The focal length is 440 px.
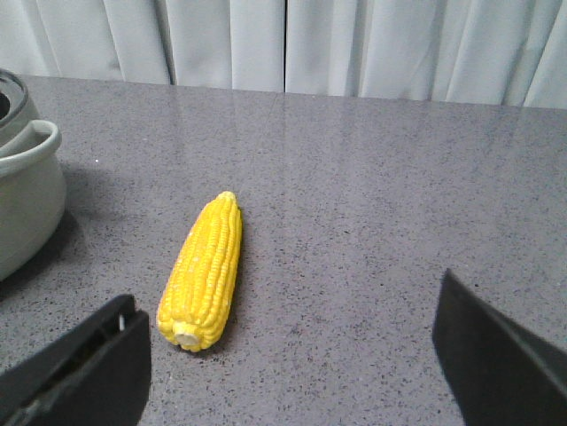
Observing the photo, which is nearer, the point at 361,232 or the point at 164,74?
the point at 361,232

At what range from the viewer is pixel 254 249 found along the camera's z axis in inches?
16.52

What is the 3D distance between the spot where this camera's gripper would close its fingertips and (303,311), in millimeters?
251

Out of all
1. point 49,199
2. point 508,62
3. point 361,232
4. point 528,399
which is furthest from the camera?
point 508,62

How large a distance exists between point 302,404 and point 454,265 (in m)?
0.199

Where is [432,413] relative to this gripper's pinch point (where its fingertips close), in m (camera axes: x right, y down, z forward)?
(0.098, 0.108, 0.177)

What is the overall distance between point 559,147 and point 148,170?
538 mm

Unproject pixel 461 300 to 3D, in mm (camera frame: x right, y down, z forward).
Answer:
(42, 23, 102)

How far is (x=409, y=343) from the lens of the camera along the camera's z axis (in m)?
0.336

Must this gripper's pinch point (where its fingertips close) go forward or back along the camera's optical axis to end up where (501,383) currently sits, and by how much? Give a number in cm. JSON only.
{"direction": "back", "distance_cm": 3.2}

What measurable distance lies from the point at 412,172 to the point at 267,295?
0.865ft

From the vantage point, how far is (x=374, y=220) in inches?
18.04

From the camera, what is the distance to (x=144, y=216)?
1.506 ft

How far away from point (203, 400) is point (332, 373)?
0.303 ft

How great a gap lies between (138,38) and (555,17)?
629 millimetres

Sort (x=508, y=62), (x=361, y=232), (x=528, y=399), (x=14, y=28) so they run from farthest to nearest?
1. (x=14, y=28)
2. (x=508, y=62)
3. (x=361, y=232)
4. (x=528, y=399)

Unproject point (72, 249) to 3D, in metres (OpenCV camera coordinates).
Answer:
(-0.197, 0.044, 0.416)

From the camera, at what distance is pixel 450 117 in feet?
2.174

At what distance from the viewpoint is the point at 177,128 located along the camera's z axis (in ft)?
2.042

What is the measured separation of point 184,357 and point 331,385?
0.359 feet

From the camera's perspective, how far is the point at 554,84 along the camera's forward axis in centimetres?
67.3

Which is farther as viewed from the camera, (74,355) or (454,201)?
(454,201)

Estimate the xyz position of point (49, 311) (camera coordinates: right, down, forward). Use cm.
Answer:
(-18.8, 8.8, 35.8)

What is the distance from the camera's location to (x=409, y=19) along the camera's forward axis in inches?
25.44

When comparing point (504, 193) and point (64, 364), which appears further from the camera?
point (504, 193)

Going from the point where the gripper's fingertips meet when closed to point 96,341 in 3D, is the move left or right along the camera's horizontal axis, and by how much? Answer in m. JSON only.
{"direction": "left", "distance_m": 0.041}

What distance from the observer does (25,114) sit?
1.162ft
